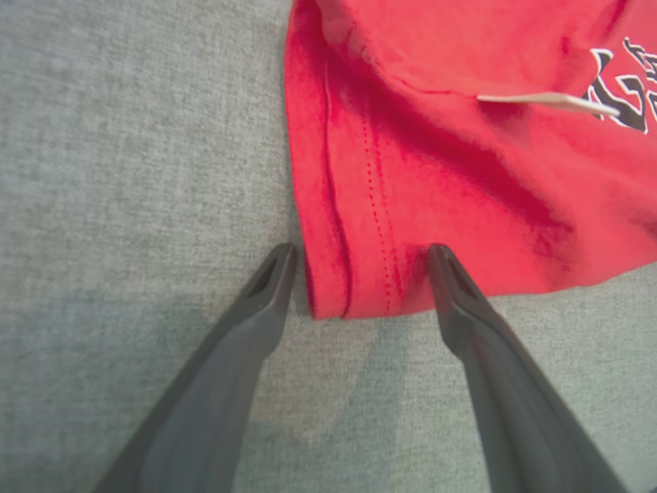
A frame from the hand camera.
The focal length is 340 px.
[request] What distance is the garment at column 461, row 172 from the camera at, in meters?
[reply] 0.12 metres
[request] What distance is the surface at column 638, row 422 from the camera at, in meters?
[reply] 0.16 metres
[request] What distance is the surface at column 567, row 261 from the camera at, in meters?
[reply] 0.13 metres
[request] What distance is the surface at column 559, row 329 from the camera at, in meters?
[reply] 0.14 metres
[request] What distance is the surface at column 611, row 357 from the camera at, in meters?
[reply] 0.15 metres
